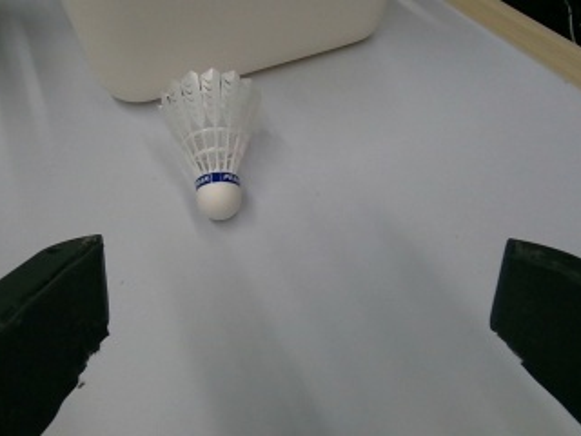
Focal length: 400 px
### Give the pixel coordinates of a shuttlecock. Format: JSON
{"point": [215, 138]}

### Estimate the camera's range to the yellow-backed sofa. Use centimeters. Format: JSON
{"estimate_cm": null}

